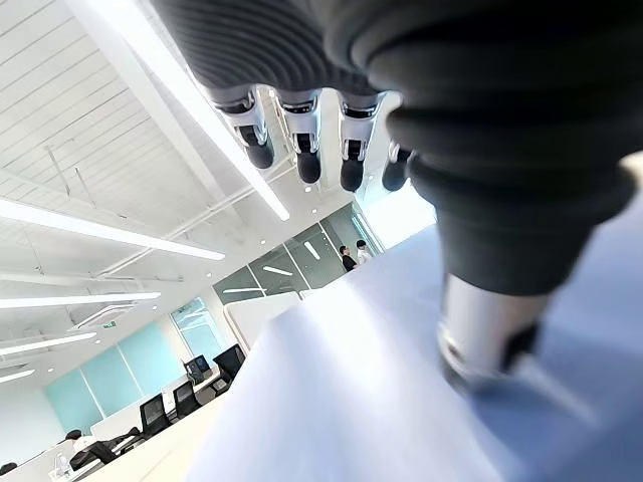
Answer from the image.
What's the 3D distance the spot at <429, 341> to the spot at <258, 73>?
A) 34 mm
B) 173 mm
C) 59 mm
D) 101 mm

D

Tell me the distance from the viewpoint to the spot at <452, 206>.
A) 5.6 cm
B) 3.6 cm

A

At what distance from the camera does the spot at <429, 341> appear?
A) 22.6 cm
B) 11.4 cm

B

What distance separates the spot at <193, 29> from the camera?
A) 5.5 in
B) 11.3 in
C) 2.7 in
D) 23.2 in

C

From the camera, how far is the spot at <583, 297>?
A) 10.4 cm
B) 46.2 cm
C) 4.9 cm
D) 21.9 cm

A

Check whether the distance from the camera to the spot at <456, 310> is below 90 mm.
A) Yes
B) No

A

